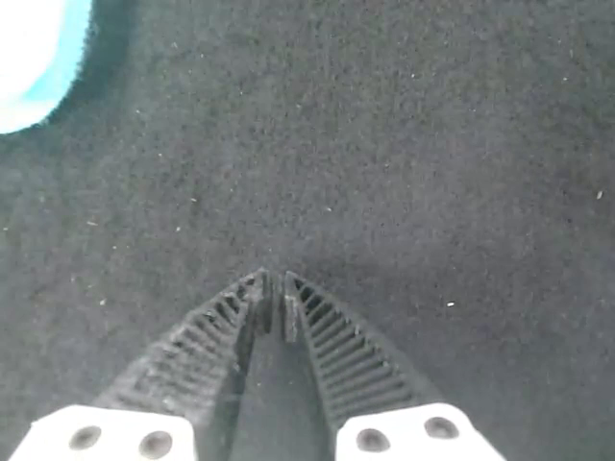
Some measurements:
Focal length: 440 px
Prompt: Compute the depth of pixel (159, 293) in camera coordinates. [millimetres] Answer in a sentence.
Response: Along the camera's viewing axis, pixel (159, 293) is 150 mm out.

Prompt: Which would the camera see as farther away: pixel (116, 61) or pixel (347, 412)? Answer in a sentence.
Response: Of the two, pixel (116, 61) and pixel (347, 412), the farther is pixel (116, 61).

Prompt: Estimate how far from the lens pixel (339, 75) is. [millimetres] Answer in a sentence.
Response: Looking through the camera, pixel (339, 75) is about 152 mm away.

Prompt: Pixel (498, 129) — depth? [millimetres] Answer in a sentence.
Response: The depth of pixel (498, 129) is 150 mm.

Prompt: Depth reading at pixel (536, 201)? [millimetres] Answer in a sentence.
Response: From the lens, pixel (536, 201) is about 149 mm away.

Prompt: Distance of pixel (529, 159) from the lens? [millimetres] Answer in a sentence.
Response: Along the camera's viewing axis, pixel (529, 159) is 149 mm out.

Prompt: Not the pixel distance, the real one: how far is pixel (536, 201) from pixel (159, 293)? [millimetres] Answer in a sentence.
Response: Measured point to point, pixel (536, 201) and pixel (159, 293) are 132 mm apart.

